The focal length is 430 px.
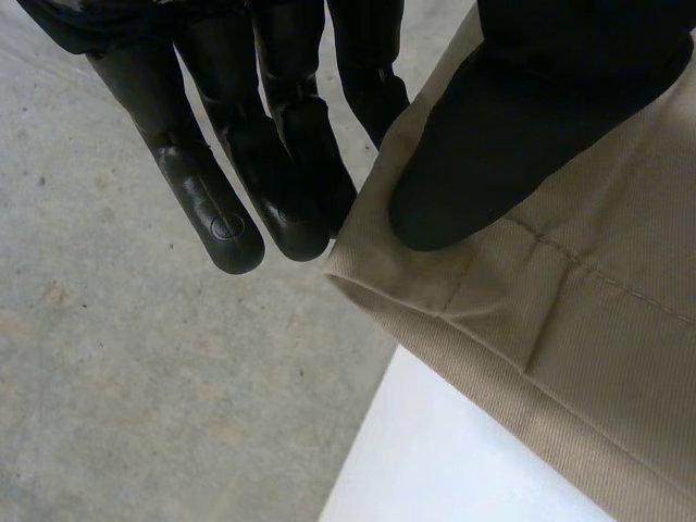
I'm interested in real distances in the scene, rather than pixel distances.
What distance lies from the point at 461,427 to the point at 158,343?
372 millimetres

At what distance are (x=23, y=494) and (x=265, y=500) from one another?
276mm

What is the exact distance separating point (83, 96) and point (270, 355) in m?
0.402

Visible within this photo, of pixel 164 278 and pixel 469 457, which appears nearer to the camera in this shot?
pixel 469 457

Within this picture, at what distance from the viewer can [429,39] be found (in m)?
0.610

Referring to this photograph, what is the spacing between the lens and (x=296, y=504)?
535mm

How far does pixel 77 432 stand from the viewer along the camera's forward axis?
19.76 inches

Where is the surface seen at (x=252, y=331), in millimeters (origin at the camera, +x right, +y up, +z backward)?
(-122, -85, -542)

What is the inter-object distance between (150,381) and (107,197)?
0.766 ft

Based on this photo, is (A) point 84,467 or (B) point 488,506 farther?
(A) point 84,467

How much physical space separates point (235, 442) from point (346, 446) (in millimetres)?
140

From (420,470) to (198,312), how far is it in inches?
12.63

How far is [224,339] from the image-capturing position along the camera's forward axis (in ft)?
1.758

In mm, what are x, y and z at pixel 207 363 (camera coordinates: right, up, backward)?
(-177, -124, -531)

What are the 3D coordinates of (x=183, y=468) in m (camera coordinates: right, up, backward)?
(-0.203, -0.249, -0.518)

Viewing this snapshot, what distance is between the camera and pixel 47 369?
50.1 cm

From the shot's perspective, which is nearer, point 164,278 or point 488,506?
point 488,506

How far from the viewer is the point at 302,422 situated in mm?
544

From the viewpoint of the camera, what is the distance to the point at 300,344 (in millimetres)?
550

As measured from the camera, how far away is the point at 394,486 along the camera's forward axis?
0.403 metres

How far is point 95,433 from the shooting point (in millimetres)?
505
